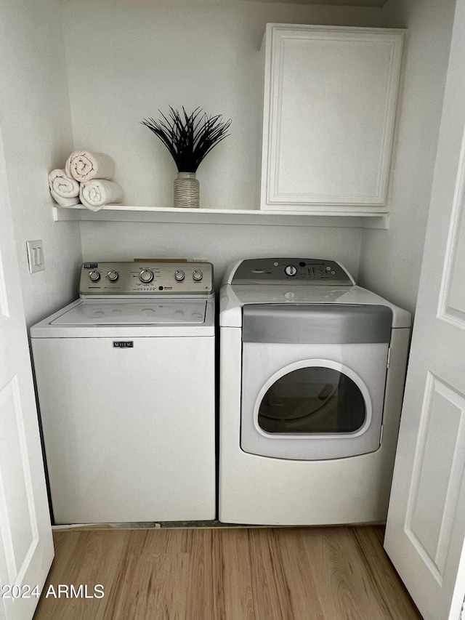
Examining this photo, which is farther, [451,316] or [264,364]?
[264,364]

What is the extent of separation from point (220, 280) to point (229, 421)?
899 mm

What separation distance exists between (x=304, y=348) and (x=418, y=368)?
0.38 metres

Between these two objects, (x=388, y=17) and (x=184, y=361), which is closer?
(x=184, y=361)

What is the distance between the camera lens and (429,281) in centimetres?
120

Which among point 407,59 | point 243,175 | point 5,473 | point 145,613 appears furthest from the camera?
point 243,175

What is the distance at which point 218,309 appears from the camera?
1.86m

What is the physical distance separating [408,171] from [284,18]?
0.97 m

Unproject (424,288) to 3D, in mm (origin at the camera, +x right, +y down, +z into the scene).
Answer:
(601, -68, 1222)

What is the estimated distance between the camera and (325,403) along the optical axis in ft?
4.93

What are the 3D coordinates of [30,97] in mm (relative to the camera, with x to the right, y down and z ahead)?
(-777, -814, 1499)

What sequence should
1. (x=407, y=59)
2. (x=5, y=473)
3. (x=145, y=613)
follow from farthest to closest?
(x=407, y=59) > (x=145, y=613) > (x=5, y=473)

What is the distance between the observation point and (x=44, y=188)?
5.31 ft

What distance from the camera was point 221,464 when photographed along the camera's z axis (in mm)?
1538

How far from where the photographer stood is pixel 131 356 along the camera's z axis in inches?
55.9

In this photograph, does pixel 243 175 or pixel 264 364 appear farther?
pixel 243 175

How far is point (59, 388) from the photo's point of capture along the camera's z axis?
4.71 feet

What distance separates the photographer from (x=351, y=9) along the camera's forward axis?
186 cm

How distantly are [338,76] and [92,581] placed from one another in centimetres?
215

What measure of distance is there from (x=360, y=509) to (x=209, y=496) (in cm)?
62

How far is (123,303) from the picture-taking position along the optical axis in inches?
71.3

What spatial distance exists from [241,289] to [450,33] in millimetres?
1202

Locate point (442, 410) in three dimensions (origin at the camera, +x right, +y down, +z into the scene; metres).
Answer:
(0.61, 0.29, 1.14)
